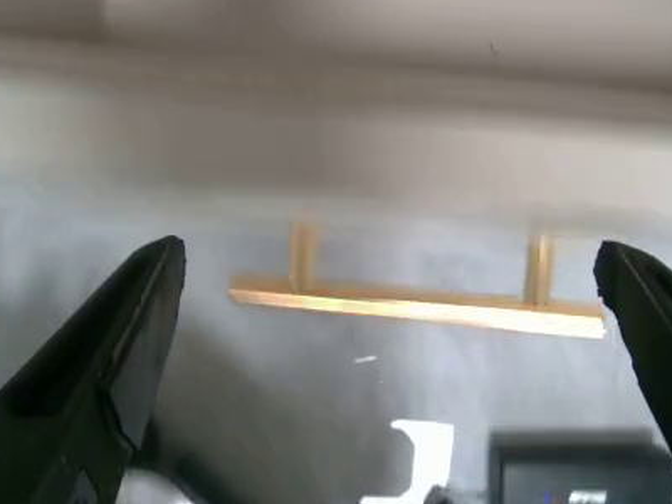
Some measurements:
When you look at this photo, can you tell me which of the two, point (x=519, y=494) or point (x=550, y=52), is positioned farther away from the camera that took it? Answer: point (x=519, y=494)
What distance separates point (x=298, y=499) from point (x=483, y=442)? Answer: 23.7 cm
Distance of point (x=499, y=489) from the lens? Answer: 65.2 cm
How far does point (x=298, y=499) lie from the point of view of this shot? Answer: 66.4 cm
How far from point (x=550, y=52) is point (x=293, y=378)? Answer: 48.0 cm
